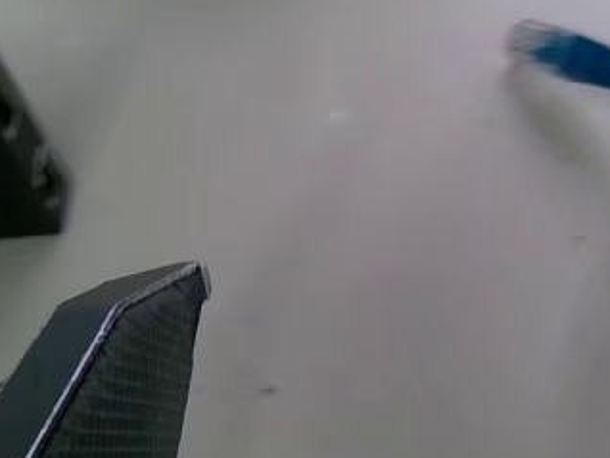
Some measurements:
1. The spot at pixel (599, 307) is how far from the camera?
16.5 centimeters.
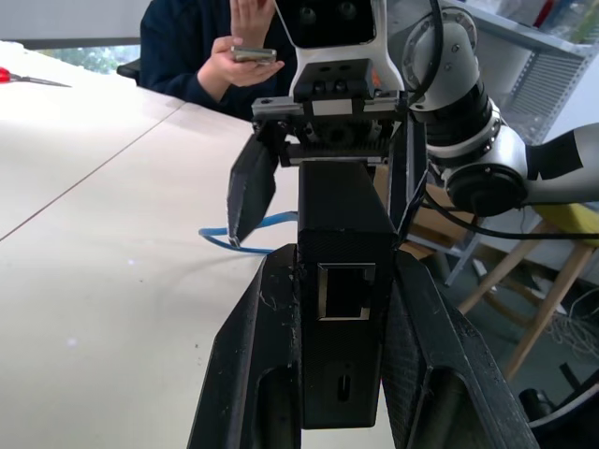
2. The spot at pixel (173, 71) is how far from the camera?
80.1 centimeters.
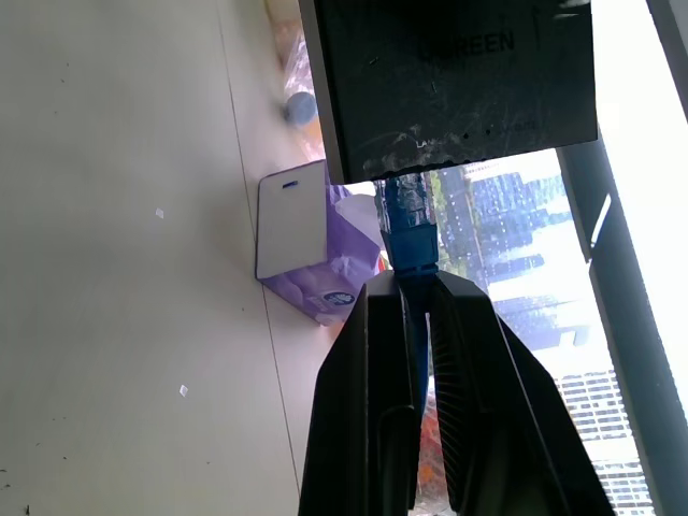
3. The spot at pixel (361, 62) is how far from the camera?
7.3 centimeters.
